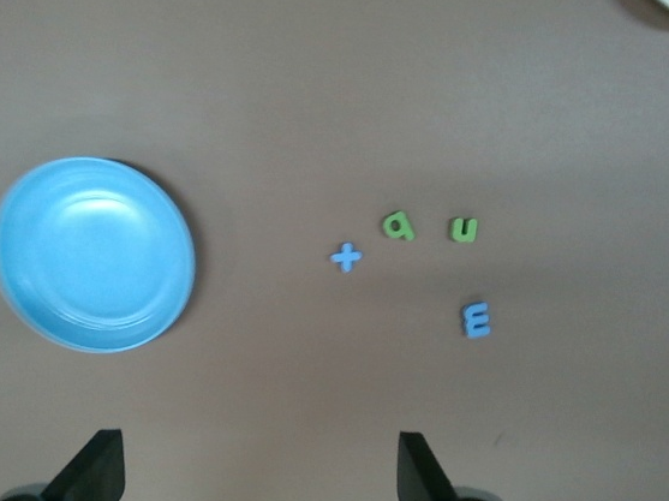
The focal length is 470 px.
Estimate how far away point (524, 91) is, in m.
0.445
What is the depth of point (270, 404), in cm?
53.2
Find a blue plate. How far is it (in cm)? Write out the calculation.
Pixel: (95, 255)
Endpoints: (92, 157), (92, 351)
Size in the image = 351 − 157 = 194 px
Actual size ≈ 19.8 cm
Depth = focal length × actual size / size in the image = 470 × 19.8 / 194 = 48.0 cm
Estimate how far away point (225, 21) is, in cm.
42.9
